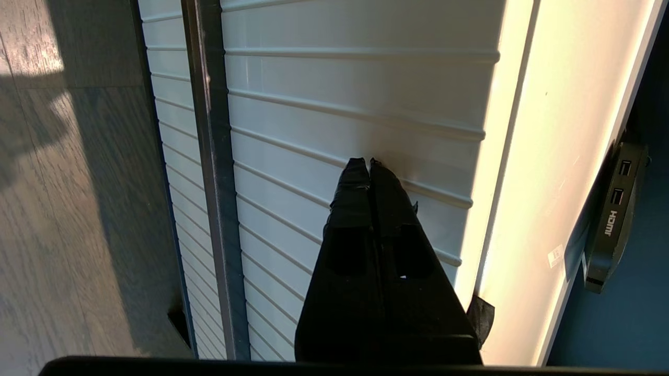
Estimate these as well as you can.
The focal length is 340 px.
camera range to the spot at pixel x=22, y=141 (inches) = 13
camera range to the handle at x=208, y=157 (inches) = 9
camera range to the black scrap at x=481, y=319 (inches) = 6
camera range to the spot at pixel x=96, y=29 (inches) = 14
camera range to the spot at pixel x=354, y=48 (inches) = 5
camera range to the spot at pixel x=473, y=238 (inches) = 5
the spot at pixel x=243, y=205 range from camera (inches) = 9
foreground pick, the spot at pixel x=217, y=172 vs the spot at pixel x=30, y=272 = spot at pixel x=217, y=172
